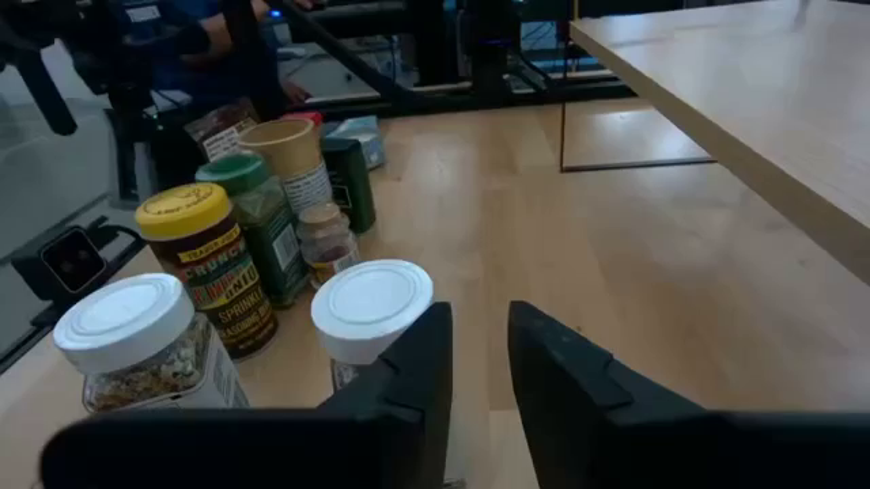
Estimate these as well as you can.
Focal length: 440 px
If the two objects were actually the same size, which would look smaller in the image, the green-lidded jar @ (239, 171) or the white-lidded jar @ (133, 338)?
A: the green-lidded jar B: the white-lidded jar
A: the green-lidded jar
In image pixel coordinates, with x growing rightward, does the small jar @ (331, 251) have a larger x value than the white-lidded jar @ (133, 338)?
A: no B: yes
B: yes
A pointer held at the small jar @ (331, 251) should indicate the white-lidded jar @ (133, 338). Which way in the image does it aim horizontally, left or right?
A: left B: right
A: left
